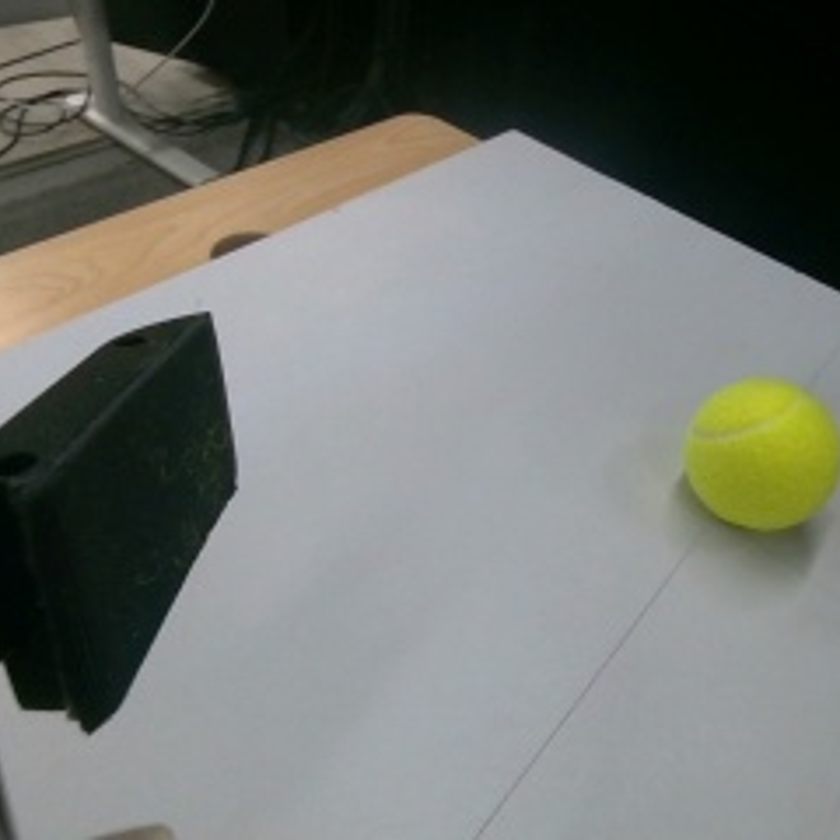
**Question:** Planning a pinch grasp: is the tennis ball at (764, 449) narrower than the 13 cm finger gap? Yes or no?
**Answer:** Yes

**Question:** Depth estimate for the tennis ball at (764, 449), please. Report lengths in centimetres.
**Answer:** Roughly 31.0 cm.

